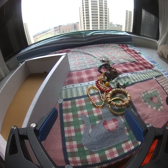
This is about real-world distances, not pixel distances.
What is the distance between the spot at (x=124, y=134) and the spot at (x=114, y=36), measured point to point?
Roughly 76.3 centimeters.
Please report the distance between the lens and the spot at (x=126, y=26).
Roughly 67.3 centimeters.
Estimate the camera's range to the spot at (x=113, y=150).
It's about 14.5 centimeters away.
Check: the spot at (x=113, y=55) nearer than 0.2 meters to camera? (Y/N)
N
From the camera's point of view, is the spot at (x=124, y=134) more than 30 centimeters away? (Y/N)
N
